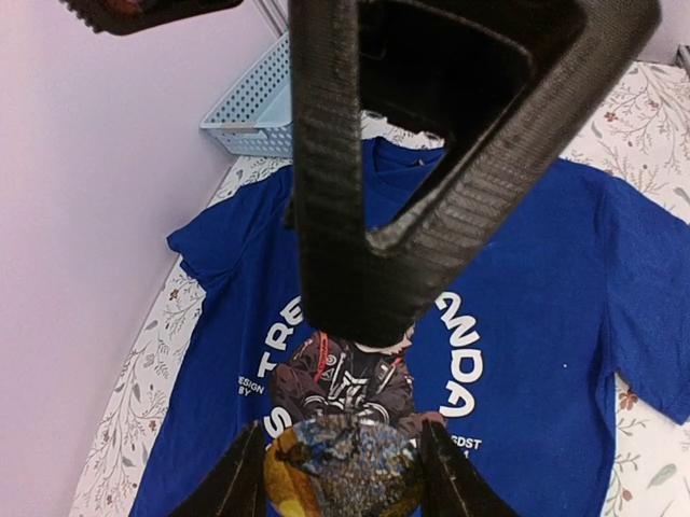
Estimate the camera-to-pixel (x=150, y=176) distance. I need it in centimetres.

Around 49.1 cm

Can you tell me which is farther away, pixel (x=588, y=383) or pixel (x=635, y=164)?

Pixel (x=635, y=164)

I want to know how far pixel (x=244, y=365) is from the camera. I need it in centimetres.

Around 36.8 cm

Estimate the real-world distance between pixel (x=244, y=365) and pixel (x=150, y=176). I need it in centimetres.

Around 32.1 cm

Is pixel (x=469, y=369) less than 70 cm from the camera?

Yes

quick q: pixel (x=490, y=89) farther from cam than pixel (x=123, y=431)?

No

